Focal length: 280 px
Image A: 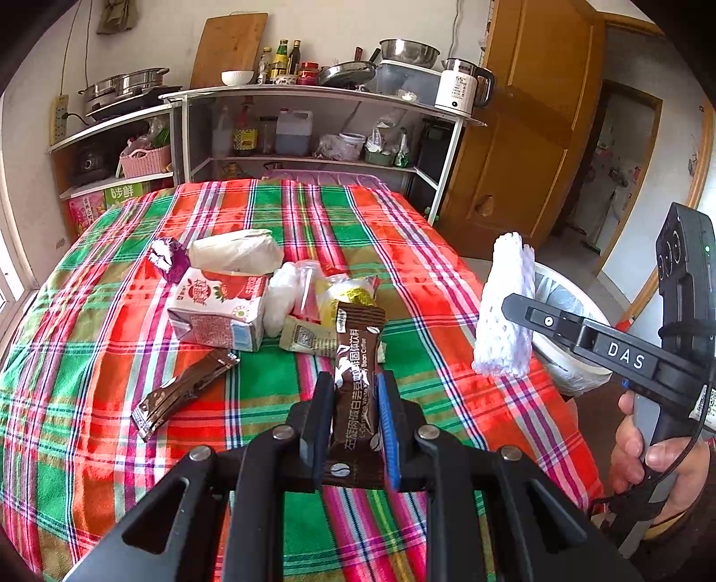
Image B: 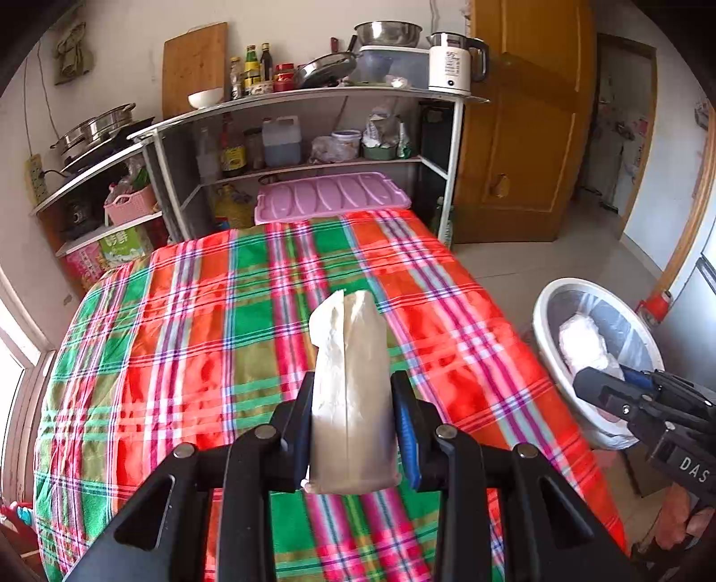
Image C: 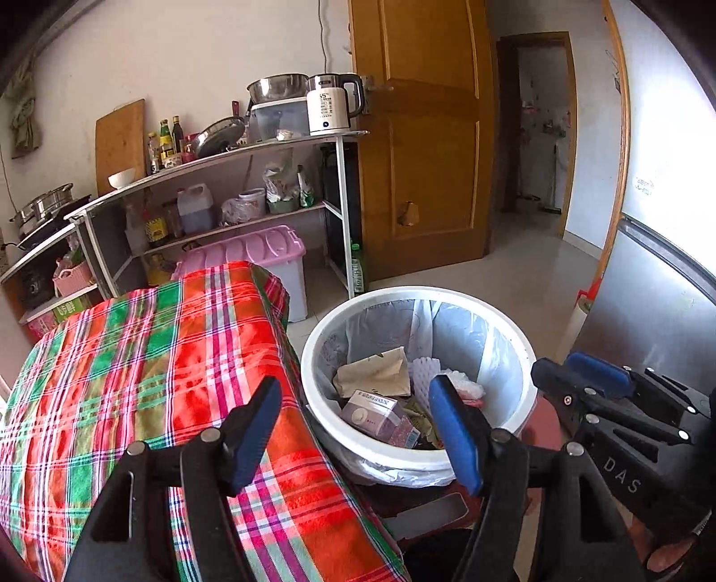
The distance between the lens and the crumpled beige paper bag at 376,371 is 32.1 centimetres.
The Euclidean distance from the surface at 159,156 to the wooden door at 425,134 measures 123.3 centimetres.
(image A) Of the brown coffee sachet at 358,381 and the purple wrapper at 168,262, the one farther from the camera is the purple wrapper.
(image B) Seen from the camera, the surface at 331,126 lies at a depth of 104.8 centimetres.
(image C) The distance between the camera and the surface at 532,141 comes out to 217.3 centimetres.
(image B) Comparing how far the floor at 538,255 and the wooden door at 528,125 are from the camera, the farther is the floor.
